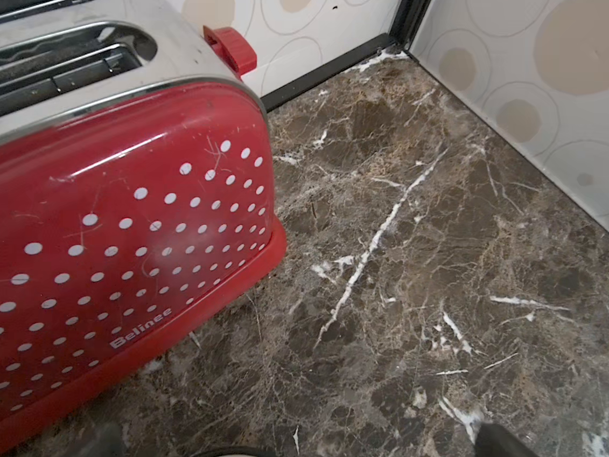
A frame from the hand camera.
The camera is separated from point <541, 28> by 442 mm.
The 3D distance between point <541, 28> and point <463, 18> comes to 101 mm.
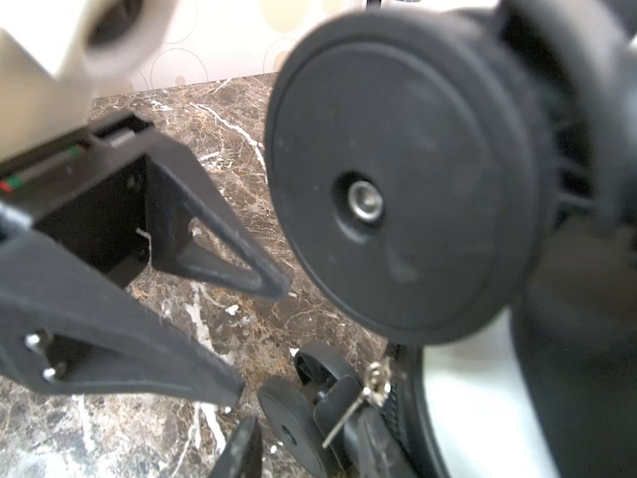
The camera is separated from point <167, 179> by 128 mm.
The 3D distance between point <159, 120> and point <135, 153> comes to 387 mm.
